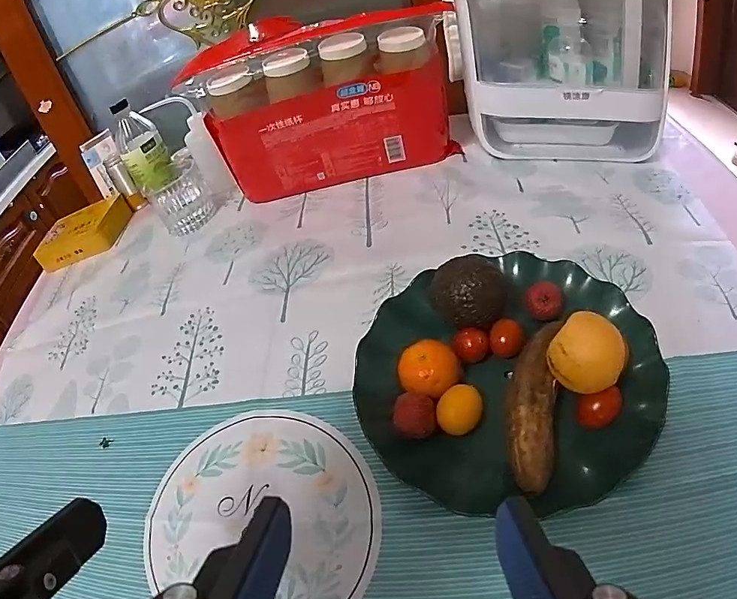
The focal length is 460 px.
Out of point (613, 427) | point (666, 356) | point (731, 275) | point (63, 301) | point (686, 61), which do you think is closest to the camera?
point (613, 427)

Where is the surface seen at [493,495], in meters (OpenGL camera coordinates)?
(0.081, -0.125, -0.269)

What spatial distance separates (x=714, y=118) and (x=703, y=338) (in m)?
2.711

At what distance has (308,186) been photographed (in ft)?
1.971

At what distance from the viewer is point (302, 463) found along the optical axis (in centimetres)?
33.5

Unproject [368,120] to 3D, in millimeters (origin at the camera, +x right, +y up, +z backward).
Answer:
(-3, 221, -532)

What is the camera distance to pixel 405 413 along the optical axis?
1.007 feet

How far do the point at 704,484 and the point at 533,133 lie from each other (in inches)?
17.83

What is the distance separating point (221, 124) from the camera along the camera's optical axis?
50.6 cm

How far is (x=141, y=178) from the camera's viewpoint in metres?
0.674

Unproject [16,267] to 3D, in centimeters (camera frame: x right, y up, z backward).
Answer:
(-127.7, 18.7, -131.2)

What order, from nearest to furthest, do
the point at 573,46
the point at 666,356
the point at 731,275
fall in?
the point at 666,356
the point at 731,275
the point at 573,46

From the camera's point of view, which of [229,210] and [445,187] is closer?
[445,187]

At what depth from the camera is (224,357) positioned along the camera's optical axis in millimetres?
433

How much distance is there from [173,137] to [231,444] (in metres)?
0.555

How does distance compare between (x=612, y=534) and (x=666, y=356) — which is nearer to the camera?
(x=612, y=534)

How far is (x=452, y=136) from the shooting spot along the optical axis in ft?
2.112

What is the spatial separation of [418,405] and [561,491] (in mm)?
114

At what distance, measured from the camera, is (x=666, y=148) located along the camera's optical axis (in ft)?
1.786

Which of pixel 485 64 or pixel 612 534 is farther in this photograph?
pixel 485 64

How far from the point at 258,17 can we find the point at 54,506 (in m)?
0.717

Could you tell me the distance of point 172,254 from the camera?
59.4cm

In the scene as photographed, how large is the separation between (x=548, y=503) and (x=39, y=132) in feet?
7.638
